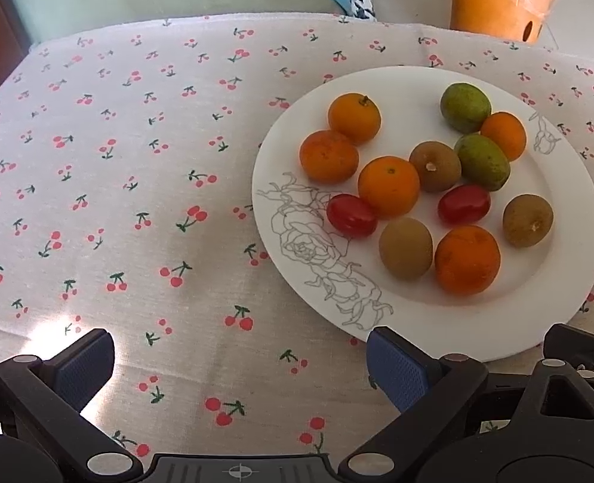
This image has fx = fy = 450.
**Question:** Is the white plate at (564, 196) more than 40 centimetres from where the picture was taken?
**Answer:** No.

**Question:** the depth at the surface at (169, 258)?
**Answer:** Approx. 23 centimetres.

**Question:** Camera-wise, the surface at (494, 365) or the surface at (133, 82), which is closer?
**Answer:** The surface at (494, 365).

